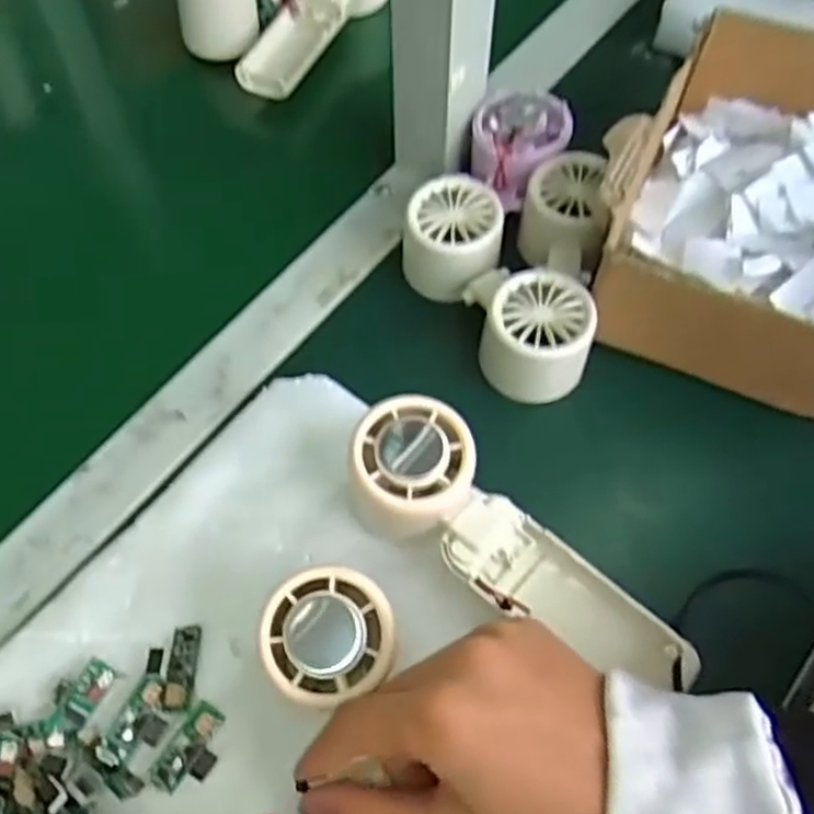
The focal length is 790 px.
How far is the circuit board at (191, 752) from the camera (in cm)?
34.4
